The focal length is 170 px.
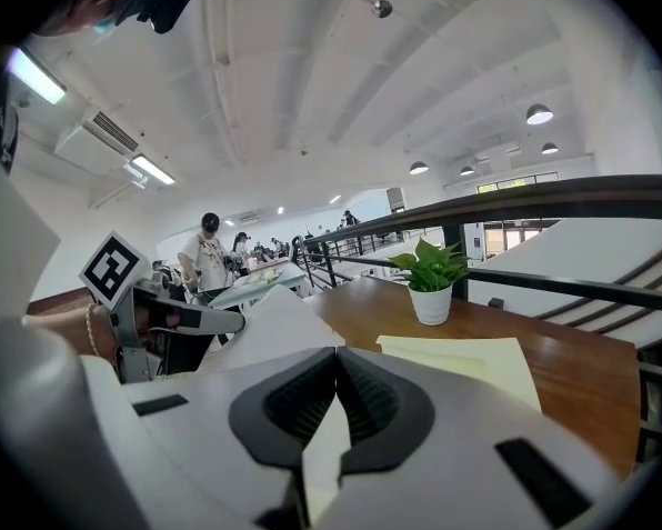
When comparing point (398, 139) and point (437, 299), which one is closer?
point (437, 299)

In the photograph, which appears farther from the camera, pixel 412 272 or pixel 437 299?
pixel 412 272

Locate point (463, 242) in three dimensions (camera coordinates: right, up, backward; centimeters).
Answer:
(41.1, 7.0, -43.6)

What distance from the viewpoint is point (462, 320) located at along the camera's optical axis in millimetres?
324

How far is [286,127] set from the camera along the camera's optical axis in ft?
9.453

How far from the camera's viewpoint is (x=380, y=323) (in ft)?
1.408

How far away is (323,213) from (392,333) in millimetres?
5095

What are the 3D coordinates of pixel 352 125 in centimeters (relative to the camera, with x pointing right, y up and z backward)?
(47.7, 321.6, -318.9)

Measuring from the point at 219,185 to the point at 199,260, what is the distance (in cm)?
313.9

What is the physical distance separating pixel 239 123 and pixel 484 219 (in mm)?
3714

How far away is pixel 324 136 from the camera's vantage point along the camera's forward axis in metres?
3.467

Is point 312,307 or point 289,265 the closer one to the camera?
point 312,307

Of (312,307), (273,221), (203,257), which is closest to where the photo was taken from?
(312,307)

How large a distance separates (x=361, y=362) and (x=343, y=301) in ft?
1.869

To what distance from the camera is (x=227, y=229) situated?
14.796ft

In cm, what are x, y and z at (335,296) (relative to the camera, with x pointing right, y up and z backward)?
(2.2, -13.5, -71.7)

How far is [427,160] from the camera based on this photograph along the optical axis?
464.6 centimetres

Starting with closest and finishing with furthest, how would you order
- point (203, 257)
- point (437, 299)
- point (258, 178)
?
1. point (437, 299)
2. point (203, 257)
3. point (258, 178)

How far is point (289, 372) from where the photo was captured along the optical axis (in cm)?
6.9

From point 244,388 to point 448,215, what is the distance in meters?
0.564

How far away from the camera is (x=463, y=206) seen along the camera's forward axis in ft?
1.208

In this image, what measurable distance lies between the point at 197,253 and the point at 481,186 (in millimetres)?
7252

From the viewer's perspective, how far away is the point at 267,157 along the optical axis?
361.9 cm
